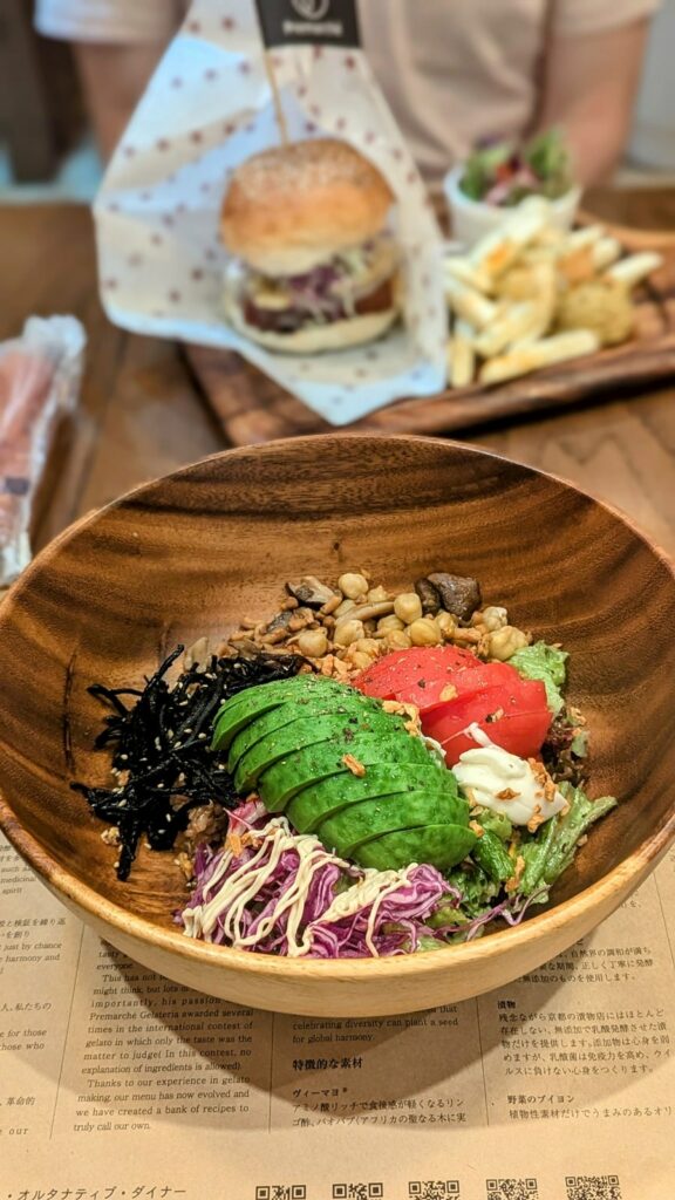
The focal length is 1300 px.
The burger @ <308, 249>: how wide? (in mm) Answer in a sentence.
For the burger @ <308, 249>, the width is 85 mm.
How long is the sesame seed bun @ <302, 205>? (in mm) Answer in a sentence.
The physical length of the sesame seed bun @ <302, 205> comes to roughly 89 mm.
